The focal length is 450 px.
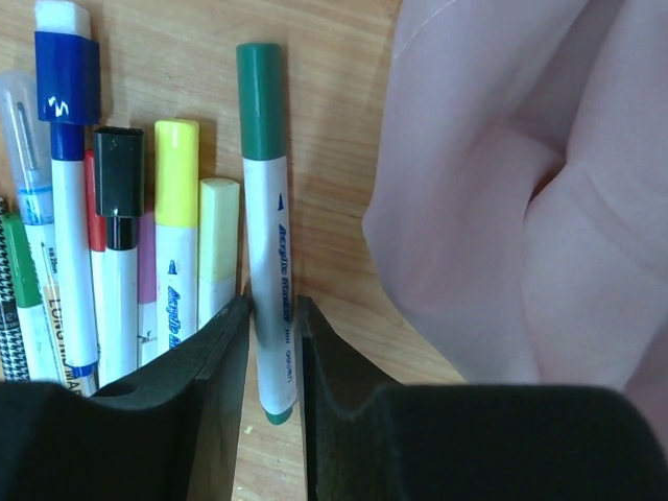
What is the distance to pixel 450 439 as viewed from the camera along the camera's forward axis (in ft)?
0.10

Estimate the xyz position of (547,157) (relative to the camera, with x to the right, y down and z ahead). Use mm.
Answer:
(51, -22, 112)

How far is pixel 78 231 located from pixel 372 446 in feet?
0.40

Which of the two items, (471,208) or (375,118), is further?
(375,118)

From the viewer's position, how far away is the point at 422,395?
3.4 cm

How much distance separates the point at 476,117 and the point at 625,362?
0.242ft

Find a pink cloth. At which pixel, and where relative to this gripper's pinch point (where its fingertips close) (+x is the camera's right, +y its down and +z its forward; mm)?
(562, 209), offset (71, -28, -43)

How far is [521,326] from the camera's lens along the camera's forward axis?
10.3 cm

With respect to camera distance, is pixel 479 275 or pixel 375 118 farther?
pixel 375 118

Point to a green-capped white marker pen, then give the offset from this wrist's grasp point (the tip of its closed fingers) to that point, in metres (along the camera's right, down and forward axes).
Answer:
(268, 209), offset (0.001, -0.031, -0.017)

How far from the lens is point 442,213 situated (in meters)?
0.11

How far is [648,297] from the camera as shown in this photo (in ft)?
0.39

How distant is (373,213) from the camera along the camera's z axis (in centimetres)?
11.3

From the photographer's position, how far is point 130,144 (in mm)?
115

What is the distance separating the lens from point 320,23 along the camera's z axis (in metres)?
0.12

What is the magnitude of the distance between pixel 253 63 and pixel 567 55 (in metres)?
0.08

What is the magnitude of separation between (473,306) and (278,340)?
68 millimetres

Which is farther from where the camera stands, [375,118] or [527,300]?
[375,118]

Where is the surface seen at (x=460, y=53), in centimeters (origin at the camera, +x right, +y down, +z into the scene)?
(2.8, -4.4, 10.4)
